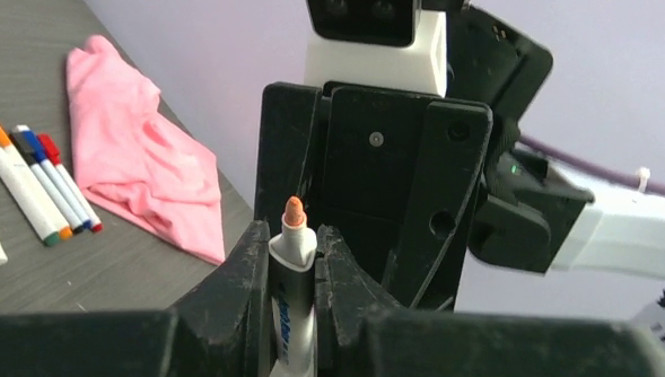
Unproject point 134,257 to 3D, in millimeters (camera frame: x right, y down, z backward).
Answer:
(-186, 65, -447)

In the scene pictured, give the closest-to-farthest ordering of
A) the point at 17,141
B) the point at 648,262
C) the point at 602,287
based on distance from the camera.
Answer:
the point at 648,262, the point at 17,141, the point at 602,287

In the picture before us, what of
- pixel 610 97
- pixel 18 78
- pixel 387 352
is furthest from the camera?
pixel 610 97

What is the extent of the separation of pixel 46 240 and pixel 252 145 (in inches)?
15.61

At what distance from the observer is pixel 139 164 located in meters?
0.504

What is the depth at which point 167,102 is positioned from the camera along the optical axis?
2.430 ft

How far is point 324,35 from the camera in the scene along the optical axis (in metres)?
0.193

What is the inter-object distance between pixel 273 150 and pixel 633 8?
2.093 ft

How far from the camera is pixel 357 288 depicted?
96 mm

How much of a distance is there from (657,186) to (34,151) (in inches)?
18.88

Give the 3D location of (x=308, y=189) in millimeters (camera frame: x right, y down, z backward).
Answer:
(-10, 0, -192)

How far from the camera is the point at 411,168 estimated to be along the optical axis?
0.190 metres

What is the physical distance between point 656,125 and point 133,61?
29.25 inches

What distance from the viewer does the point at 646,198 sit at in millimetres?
317

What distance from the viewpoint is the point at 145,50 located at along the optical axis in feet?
2.404

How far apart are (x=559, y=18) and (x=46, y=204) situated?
635 millimetres

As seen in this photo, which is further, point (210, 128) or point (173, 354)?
point (210, 128)

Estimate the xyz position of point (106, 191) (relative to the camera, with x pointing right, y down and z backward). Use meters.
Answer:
(-0.216, 0.003, -0.451)

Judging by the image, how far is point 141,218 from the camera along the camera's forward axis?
0.482 metres

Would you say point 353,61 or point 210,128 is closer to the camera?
point 353,61

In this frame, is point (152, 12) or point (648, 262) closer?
point (648, 262)

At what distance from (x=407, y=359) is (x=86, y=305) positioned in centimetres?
39.4

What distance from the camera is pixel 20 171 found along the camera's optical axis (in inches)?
14.92
